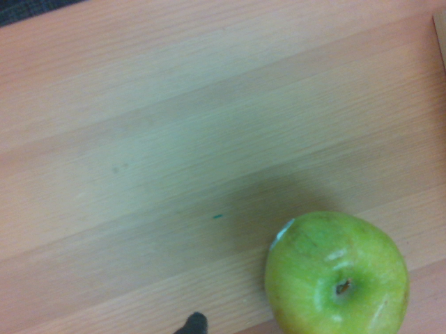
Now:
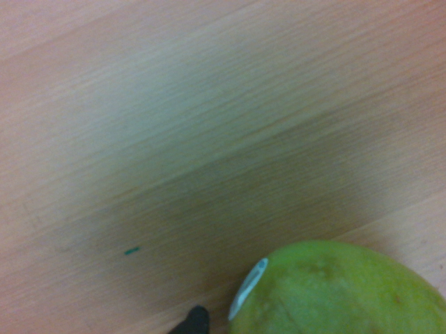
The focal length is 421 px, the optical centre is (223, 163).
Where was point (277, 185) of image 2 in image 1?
[309, 183]
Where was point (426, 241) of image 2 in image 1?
[397, 227]
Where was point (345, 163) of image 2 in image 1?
[351, 173]
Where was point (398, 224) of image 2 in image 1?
[381, 214]
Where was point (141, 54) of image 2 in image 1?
[236, 100]
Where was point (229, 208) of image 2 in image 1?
[279, 195]
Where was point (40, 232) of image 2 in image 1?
[165, 200]
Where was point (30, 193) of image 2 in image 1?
[163, 175]
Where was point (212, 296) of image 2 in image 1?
[263, 249]
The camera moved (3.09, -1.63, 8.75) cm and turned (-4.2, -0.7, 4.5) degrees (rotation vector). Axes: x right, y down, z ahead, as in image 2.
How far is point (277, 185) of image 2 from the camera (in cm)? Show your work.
Match in image 1: (309, 183)
Lens distortion: small
With the camera's turn undone = (309, 183) rotated by (4.2, 0.7, -4.5) degrees = (314, 145)
Parallax in y = 145 − 185 = -40 px
Pixels from centre = 145 − 163 = -18 px
Depth = (focal length × move down − pixels from centre × move ahead) ÷ parallax = (421 × (-1.63) − (-18) × 8.75) ÷ (-40) = (-686.23 − (-157.5)) ÷ (-40) = -528.73 ÷ (-40) = 13.2 cm
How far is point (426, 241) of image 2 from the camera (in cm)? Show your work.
Match in image 1: (397, 227)
Lens distortion: small
With the camera's turn undone = (397, 227) rotated by (4.2, 0.7, -4.5) degrees = (405, 182)
Parallax in y = 182 − 241 = -59 px
Pixels from centre = 182 − 163 = 19 px
Depth = (focal length × move down − pixels from centre × move ahead) ÷ parallax = (421 × (-1.63) − 19 × 8.75) ÷ (-59) = (-686.23 − 166.25) ÷ (-59) = -852.48 ÷ (-59) = 14.4 cm
